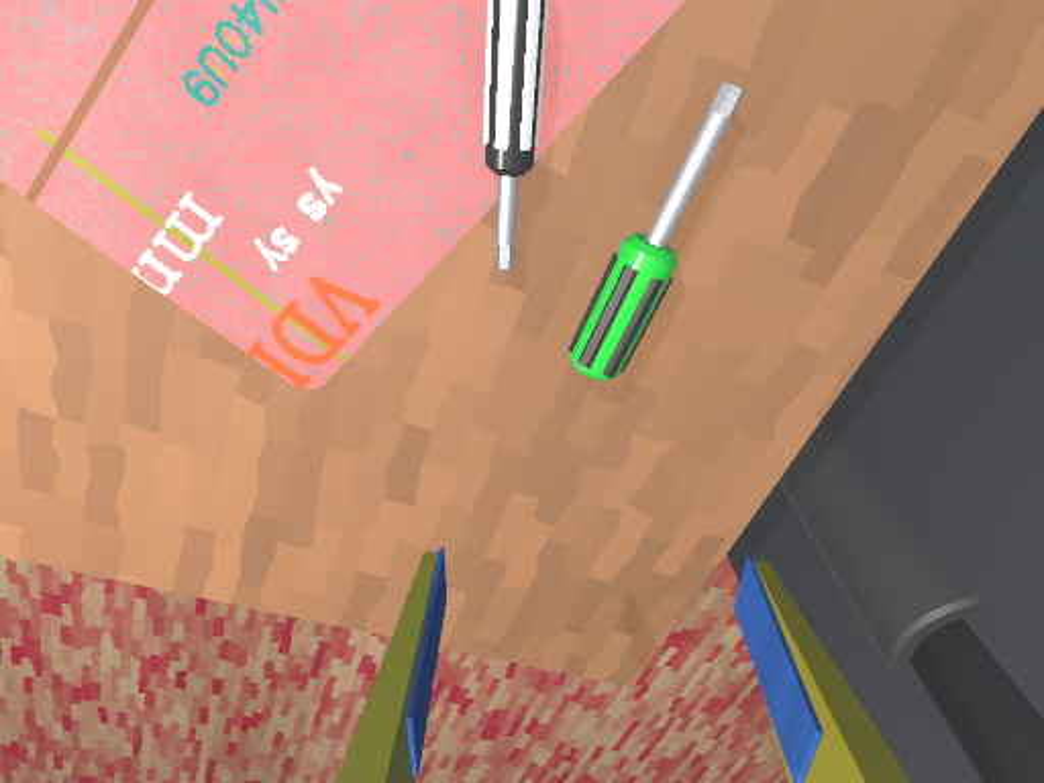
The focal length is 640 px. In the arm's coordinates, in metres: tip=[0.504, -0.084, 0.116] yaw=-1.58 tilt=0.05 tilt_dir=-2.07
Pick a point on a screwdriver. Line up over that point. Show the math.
Screwdriver: pixel (645, 264)
Where the gripper would land: (548, 299)
Gap right in the picture ≈ 0.035 m
Gap up in the picture ≈ 0.024 m
Picture right, in the arm's axes = (cos(yaw), sin(yaw)) = (cos(-1.58), sin(-1.58)) = (-0.009, -1.000)
Picture up, in the arm's axes = (-sin(yaw), cos(yaw)) = (1.000, -0.009)
Move = gap right · picture right + gap up · picture up = 0.035 · (-0.009, -1.000) + 0.024 · (1.000, -0.009) = (0.024, -0.035) m
Target = tip + move = (0.504, -0.084) + (0.024, -0.035) = (0.528, -0.119) m
Length of the move = √(0.024² + (-0.035)²) = 0.042 m
Lined up to begin with (within 0.02 m)? 0.042 ≥ 0.02, so no
